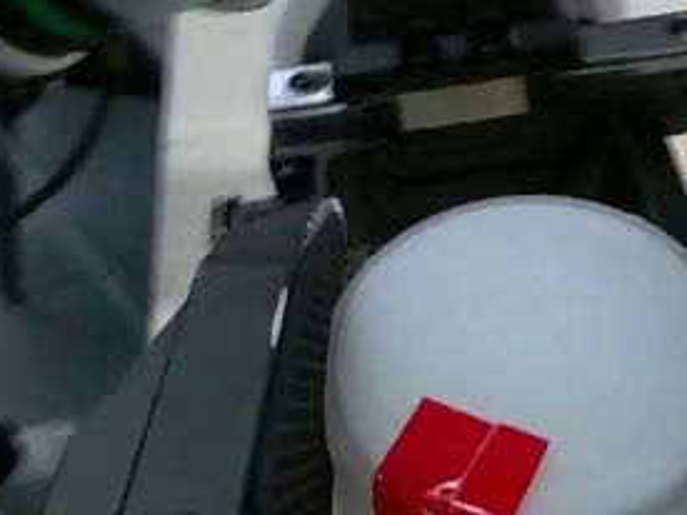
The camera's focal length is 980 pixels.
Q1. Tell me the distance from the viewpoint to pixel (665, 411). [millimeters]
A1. 77 mm

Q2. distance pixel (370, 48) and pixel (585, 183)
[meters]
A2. 0.04 m

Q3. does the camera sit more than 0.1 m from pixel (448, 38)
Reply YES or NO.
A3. YES

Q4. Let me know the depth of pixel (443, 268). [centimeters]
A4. 9 cm

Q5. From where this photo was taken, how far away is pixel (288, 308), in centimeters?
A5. 8 cm

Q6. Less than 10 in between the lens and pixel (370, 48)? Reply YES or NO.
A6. YES

